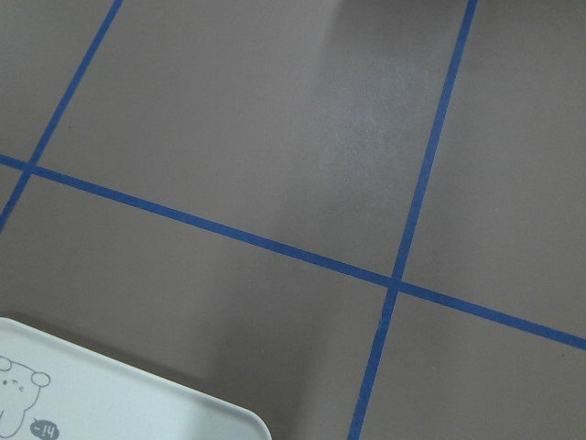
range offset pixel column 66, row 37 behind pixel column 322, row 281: 0.08 m.
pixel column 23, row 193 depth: 0.45 m.
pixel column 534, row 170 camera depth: 0.44 m.
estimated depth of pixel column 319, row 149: 0.45 m.
